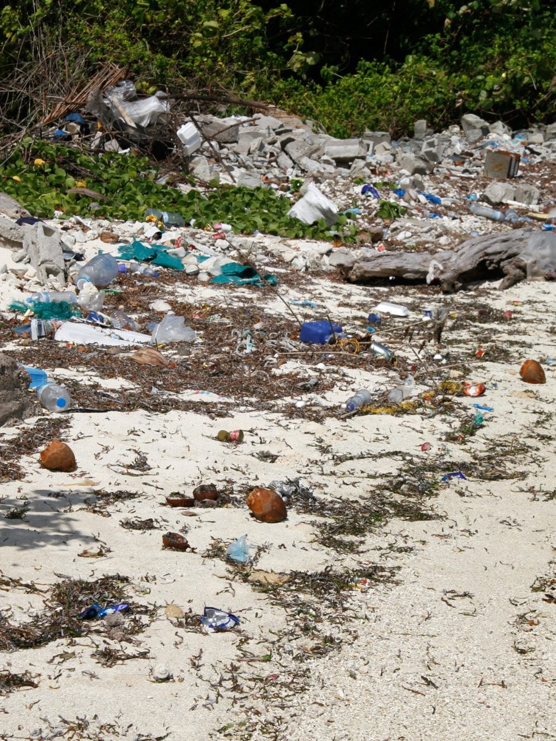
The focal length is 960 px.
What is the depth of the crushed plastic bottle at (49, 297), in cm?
533.6
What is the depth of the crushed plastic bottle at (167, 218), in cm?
689.8
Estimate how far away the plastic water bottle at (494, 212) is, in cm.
823.4
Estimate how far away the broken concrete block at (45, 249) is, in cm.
576.2
